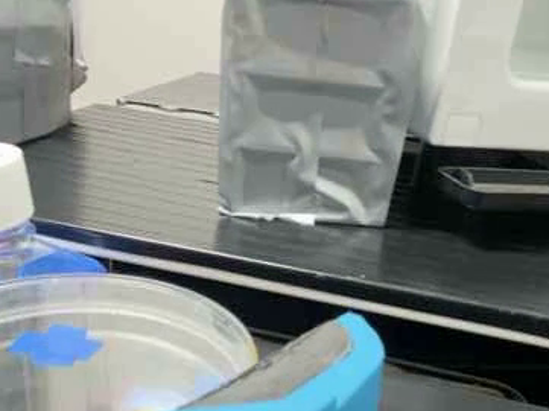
camera-to-pixel (490, 133) distance (cm) ... 34.6
camera-to-pixel (505, 283) distance (cm) ... 28.6
camera-to-pixel (58, 223) distance (cm) ... 31.4
camera-to-pixel (545, 232) distance (cm) ... 35.2
camera-to-pixel (69, 137) distance (cm) ... 45.8
